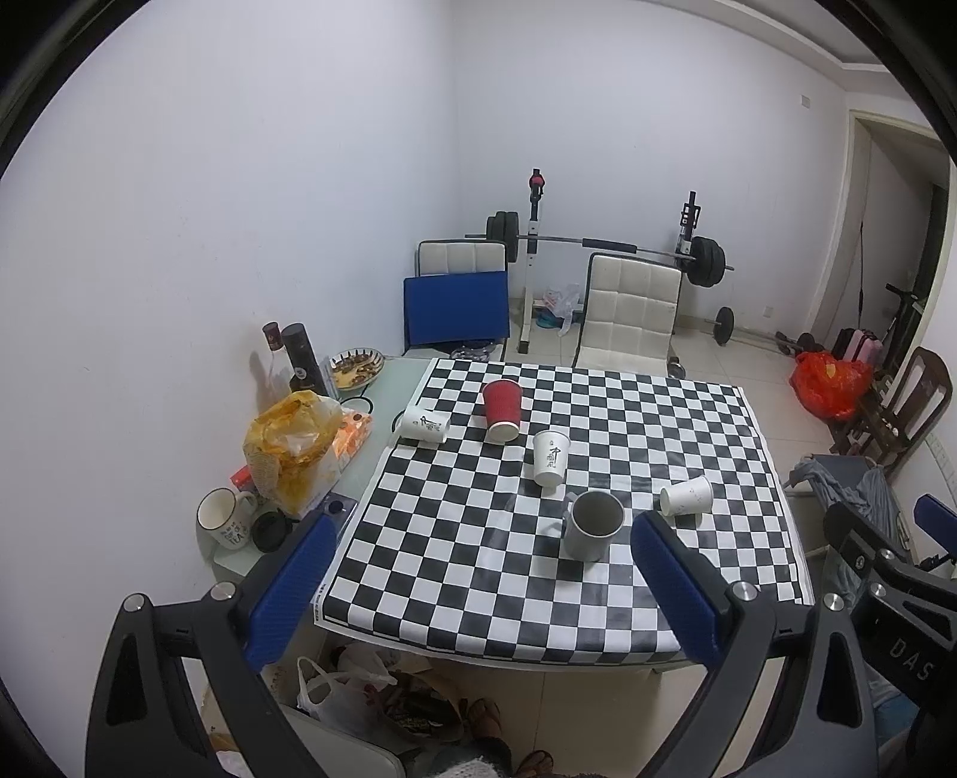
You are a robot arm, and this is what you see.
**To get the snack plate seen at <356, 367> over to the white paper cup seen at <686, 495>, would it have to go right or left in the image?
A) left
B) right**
B) right

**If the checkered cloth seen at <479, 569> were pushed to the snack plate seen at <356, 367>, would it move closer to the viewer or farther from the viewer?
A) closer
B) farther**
B) farther

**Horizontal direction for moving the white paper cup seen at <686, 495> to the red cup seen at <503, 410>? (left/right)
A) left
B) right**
A) left

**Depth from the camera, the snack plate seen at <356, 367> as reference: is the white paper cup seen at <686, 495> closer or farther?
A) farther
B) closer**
B) closer

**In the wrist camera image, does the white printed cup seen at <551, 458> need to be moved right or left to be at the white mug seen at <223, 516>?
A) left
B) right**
A) left

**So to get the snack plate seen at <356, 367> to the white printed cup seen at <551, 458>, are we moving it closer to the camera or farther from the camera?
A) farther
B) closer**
B) closer

